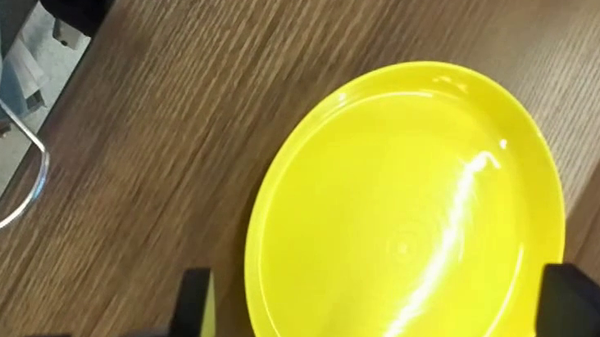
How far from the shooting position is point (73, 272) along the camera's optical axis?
0.801 ft

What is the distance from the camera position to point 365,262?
302 millimetres

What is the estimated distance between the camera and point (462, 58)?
31.1 cm

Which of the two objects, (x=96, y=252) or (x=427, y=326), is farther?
(x=427, y=326)

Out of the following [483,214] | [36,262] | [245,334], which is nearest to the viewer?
[36,262]

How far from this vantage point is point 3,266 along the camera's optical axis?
23.4 centimetres

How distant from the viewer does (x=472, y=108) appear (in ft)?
1.043

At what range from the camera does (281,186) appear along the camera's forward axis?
0.913 ft

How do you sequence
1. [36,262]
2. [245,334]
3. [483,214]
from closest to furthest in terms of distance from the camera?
1. [36,262]
2. [245,334]
3. [483,214]

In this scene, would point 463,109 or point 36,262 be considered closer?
point 36,262

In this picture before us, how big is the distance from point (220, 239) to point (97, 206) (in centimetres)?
5.6

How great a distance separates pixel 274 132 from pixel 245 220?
0.043 m

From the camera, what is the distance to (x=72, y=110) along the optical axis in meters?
0.240

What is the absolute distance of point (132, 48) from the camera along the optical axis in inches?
9.75

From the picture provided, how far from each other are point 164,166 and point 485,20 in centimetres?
17.8

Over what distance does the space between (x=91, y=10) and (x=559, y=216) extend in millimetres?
260

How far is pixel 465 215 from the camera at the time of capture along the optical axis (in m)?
0.325

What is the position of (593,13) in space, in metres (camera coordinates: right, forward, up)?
(0.160, 0.344, 0.084)

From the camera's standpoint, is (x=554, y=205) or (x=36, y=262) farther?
(x=554, y=205)

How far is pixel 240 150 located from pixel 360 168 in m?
0.062

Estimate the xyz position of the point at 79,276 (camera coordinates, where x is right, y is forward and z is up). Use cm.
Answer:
(-9.2, 24.5, -4.5)

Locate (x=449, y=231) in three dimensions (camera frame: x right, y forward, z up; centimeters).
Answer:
(7.9, 32.1, -3.4)

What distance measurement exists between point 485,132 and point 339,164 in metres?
0.087
